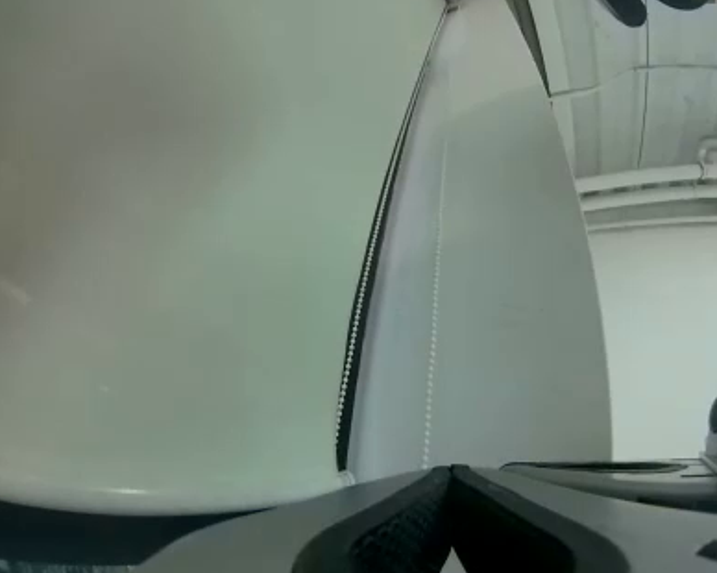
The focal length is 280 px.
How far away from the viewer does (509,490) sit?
0.064 meters

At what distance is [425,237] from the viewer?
0.996 ft

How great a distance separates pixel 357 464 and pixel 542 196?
12.42 inches

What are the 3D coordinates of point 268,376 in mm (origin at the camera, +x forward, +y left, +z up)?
(189, 63, -59)

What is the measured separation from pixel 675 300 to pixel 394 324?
183.5 centimetres

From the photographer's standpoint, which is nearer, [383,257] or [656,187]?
[383,257]

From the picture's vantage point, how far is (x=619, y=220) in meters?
1.276

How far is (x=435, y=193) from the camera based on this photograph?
0.329m

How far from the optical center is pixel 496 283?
0.730ft

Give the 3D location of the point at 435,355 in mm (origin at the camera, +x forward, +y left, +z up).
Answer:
(229, -65, -60)

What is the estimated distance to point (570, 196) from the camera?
0.696 feet

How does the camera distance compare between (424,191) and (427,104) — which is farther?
(427,104)

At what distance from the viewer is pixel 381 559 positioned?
54mm

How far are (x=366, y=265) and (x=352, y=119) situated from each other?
0.166 meters

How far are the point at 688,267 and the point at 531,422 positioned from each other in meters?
1.981

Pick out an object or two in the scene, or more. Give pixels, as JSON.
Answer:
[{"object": "bead chain", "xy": [431, 348]}, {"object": "pale roller blind", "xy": [128, 200]}]

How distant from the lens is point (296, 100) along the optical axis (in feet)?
0.797

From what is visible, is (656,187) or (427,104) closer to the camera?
(427,104)
